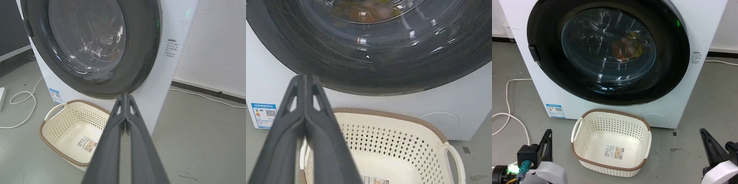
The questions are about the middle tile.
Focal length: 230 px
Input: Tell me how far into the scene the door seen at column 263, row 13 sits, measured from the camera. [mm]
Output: Approximately 360 mm.
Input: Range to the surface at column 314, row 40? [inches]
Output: Its depth is about 16.6 in.
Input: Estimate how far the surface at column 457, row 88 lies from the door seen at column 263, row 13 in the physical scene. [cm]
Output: Estimated: 44.2 cm.
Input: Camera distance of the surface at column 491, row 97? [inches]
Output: Roughly 23.4 in.
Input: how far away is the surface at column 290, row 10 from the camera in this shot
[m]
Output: Roughly 0.379 m.
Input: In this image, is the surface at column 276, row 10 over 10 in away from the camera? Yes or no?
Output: Yes
